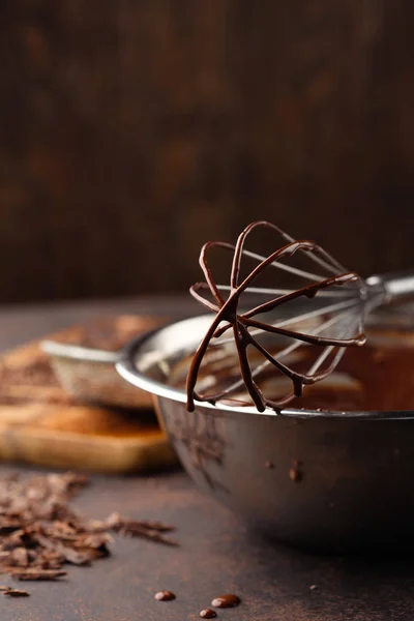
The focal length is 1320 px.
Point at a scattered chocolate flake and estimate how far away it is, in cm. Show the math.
Pixel: (140, 529)
Edges: (107, 521), (176, 541)
Size in pixels = √((176 − 107)² + (541 − 521)²) = 72 px
Real size ≈ 3.1 cm
Depth = focal length × real size ÷ size in pixels = 1320 × 3.1 ÷ 72 = 56.8 cm
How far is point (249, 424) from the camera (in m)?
0.50
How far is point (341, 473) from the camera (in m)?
0.50
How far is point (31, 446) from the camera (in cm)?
65.9
